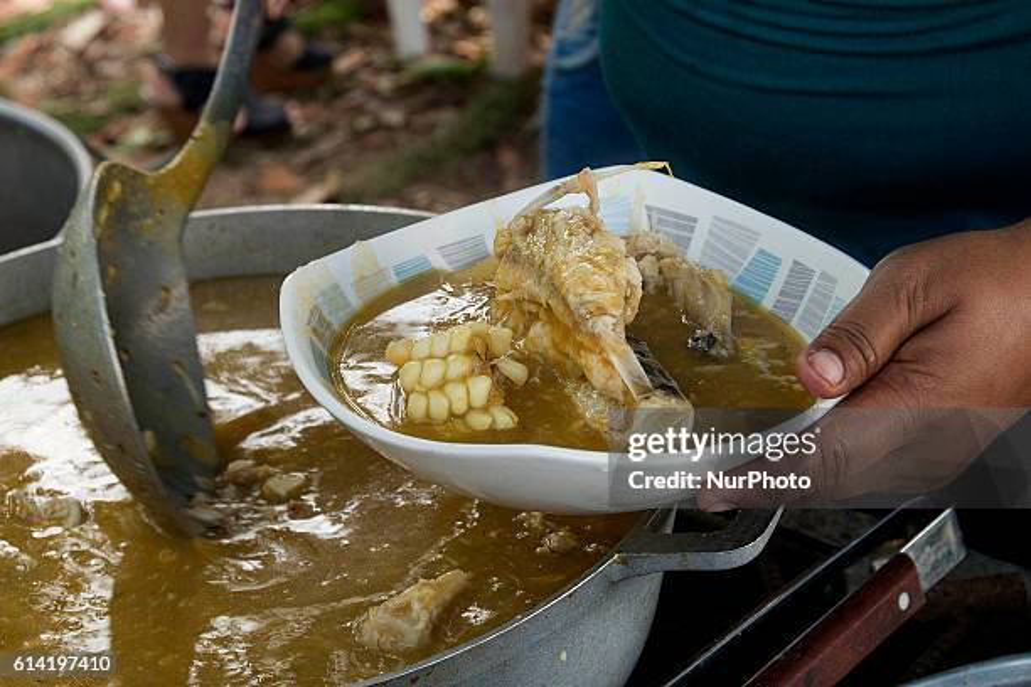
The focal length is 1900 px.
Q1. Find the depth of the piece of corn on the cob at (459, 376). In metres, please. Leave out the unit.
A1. 0.673

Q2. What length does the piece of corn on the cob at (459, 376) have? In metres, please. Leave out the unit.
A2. 0.050

